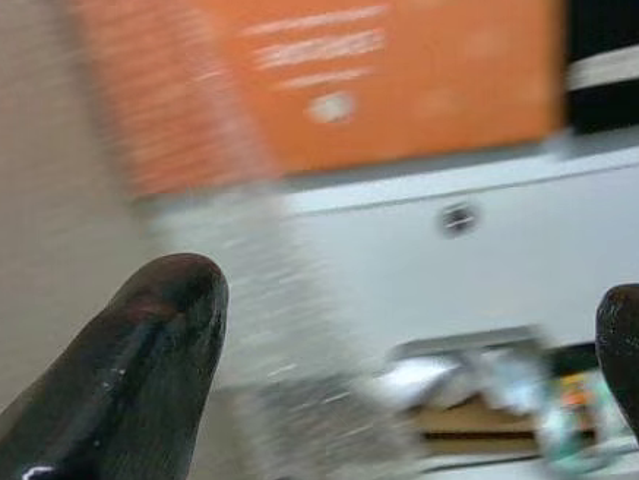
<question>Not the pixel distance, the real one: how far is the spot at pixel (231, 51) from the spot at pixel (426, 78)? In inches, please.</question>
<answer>About 4.7 in</answer>
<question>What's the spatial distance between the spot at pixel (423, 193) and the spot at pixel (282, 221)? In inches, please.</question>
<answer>About 3.9 in</answer>
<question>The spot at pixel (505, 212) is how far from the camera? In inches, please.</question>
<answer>About 16.3 in</answer>
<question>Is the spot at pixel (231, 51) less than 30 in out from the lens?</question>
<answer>Yes</answer>
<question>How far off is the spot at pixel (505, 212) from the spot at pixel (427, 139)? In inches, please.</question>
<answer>About 3.2 in</answer>
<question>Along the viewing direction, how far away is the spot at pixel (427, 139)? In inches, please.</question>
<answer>About 15.2 in</answer>
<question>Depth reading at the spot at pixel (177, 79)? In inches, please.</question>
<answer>About 14.6 in</answer>
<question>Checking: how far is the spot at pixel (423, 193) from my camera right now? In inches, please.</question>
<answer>About 16.1 in</answer>
